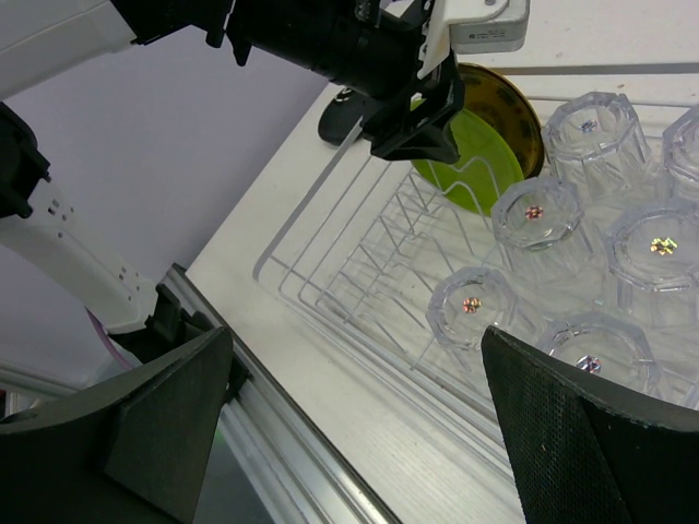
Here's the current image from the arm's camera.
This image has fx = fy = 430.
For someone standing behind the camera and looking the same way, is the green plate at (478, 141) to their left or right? Right
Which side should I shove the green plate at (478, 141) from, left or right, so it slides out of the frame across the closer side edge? Left
